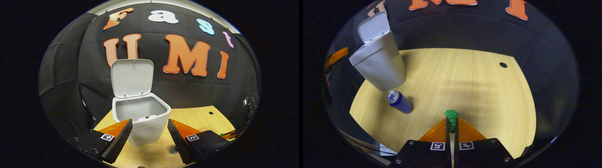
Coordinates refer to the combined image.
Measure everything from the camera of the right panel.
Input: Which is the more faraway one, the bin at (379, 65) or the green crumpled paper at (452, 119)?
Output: the bin
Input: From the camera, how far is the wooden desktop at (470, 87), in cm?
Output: 33.9 centimetres
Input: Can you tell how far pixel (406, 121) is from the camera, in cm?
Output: 24.8 centimetres
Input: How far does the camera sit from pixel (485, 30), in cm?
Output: 37.2 centimetres
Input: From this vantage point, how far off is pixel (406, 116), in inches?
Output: 10.3 inches
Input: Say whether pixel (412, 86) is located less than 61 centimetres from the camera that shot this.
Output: yes
